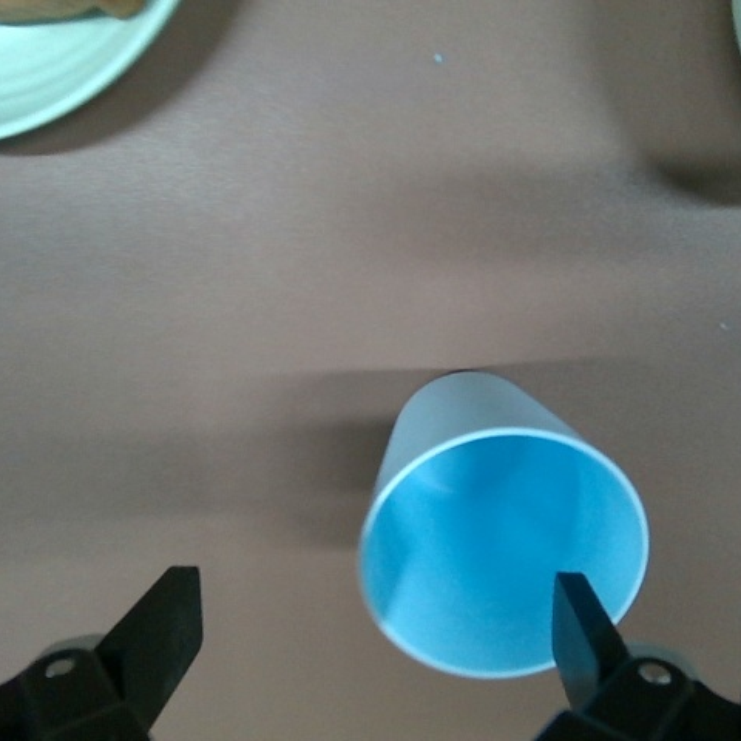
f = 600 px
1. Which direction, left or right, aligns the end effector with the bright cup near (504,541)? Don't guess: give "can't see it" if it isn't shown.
right
